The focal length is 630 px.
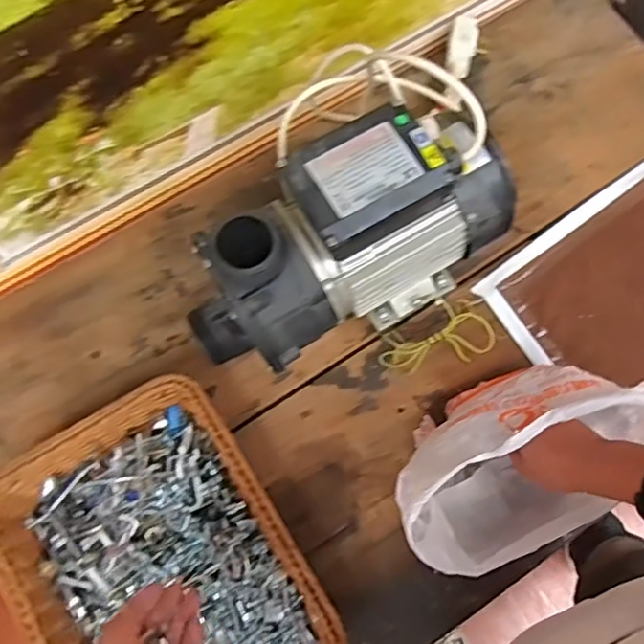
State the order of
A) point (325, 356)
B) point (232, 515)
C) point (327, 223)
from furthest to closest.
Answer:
point (325, 356) → point (232, 515) → point (327, 223)

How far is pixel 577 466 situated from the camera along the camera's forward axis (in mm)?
541

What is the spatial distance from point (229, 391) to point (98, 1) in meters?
0.387

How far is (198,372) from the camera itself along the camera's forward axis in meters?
0.754

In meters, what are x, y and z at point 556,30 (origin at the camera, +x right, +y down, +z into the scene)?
(0.323, -0.394, 0.839)

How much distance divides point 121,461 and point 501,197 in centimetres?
46.5

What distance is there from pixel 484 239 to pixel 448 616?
0.394m

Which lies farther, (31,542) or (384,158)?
(31,542)

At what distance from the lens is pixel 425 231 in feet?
1.915

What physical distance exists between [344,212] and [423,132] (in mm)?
97

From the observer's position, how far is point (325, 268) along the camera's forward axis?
57.6 cm

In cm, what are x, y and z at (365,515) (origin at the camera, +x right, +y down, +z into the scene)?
(5.1, 21.3, 67.2)

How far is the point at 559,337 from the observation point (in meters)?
0.693

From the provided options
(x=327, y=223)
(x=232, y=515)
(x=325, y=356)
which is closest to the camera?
(x=327, y=223)

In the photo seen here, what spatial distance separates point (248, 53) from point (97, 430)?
423mm

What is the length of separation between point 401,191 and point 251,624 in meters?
0.419

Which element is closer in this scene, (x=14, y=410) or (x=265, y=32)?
(x=265, y=32)

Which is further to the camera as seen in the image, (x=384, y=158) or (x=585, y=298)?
(x=585, y=298)

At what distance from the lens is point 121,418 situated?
0.692m

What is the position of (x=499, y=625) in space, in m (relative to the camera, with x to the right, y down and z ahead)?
(0.381, 0.652, 1.258)

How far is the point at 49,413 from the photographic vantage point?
2.469 ft

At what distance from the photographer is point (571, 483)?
0.542m

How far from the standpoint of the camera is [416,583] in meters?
0.645
